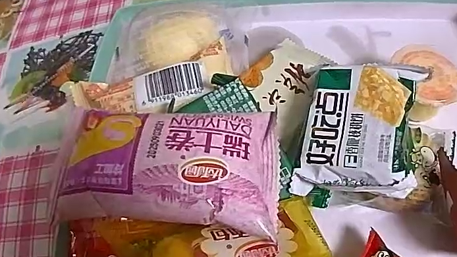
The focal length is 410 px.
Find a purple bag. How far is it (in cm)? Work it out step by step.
Location: (174, 172)
Endpoints: (166, 221), (178, 113)
Size in pixels = sqrt((178 - 166)**2 + (221 - 113)**2) = 109 px
True size ~ 4.6 cm
Depth = focal length * true size / size in pixels = 410 * 4.6 / 109 = 17.3 cm
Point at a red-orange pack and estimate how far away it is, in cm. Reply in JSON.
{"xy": [99, 252], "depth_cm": 19.5}
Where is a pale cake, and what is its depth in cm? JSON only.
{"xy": [169, 39], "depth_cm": 24.9}
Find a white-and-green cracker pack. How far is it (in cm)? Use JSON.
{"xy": [357, 136], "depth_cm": 19.6}
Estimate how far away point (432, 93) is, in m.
0.218
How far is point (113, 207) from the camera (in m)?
0.163
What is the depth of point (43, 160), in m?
0.266
